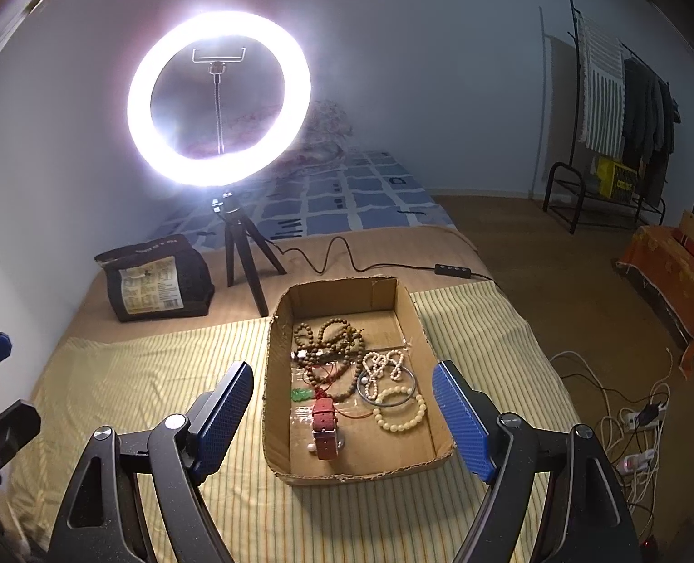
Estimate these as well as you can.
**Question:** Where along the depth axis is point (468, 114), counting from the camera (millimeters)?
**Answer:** Roughly 1381 mm.

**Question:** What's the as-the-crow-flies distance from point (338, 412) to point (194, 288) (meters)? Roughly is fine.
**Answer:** Roughly 0.32 m.

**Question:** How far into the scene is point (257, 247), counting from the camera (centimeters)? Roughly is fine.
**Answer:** Roughly 62 cm.

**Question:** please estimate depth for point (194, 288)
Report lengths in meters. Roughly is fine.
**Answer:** Roughly 0.44 m.

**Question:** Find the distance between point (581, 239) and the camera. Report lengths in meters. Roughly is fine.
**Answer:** Roughly 1.22 m.

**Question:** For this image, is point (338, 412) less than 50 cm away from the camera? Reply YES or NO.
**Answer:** YES.

